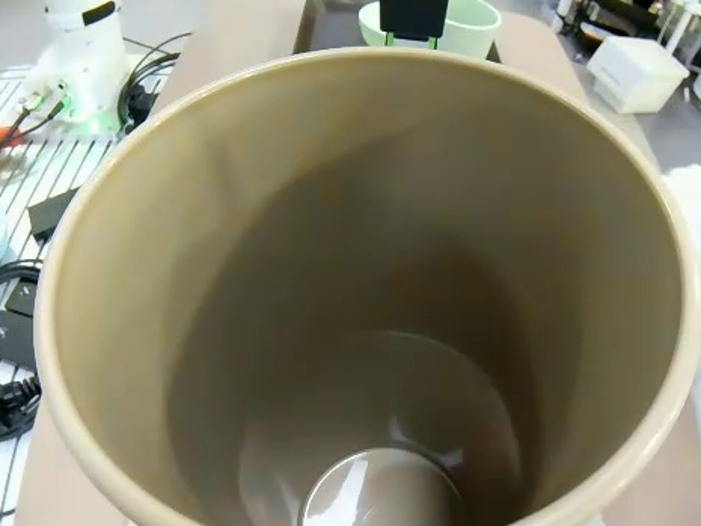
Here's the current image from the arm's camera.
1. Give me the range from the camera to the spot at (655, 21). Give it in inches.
94.5
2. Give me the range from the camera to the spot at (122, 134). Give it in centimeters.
79.6
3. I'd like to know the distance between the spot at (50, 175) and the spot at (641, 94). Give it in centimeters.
245.0
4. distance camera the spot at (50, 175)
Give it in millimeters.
743
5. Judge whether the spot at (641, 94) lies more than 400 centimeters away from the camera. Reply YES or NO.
NO
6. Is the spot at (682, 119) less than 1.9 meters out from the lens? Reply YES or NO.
NO
